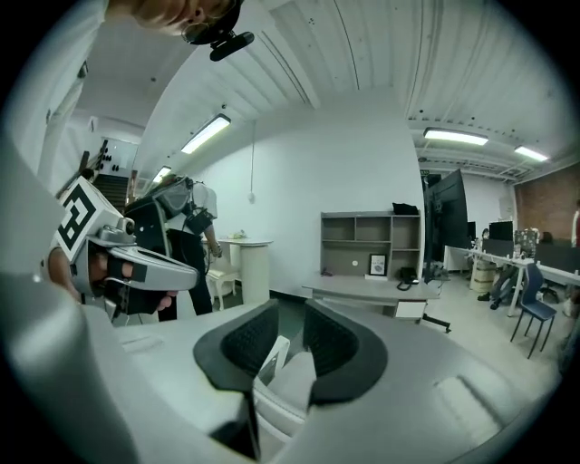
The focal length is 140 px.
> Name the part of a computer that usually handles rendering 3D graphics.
The graphics card (GPU)
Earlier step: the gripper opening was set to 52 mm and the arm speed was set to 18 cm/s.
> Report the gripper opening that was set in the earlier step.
52 mm
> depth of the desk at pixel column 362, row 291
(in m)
It's 0.87 m away.
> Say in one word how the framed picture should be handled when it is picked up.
Gently
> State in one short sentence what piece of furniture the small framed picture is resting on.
The framed picture is on the grey desk with shelves.
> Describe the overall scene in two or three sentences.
A wide fisheye view shows a bright indoor workspace with white walls, a ribbed white ceiling and long ceiling lights. Dark gripper fingers are in the foreground, with a hand-held device bearing a black and white marker on the left and a person standing behind it. A grey desk with shelves stands against the far wall, and more desks with monitors and a blue chair are on the right.
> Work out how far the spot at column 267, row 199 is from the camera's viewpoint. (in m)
The camera is 1.70 m from the spot at column 267, row 199.
